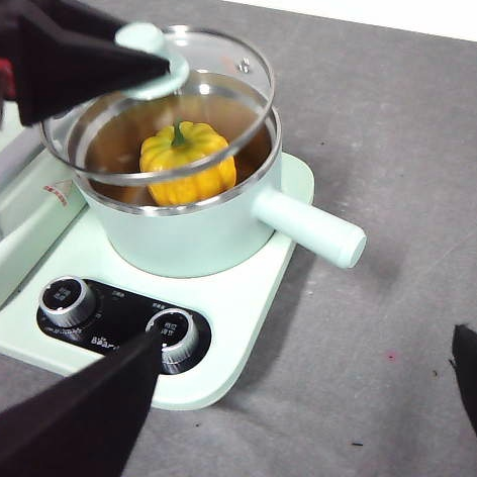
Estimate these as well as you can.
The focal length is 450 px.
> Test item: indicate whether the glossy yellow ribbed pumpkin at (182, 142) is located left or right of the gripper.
left
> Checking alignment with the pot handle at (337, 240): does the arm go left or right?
right
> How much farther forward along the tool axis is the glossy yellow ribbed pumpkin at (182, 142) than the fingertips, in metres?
about 0.281 m
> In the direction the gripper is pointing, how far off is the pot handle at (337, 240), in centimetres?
about 18.1 cm
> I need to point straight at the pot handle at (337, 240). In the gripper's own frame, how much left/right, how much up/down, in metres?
right 0.020 m and down 0.044 m
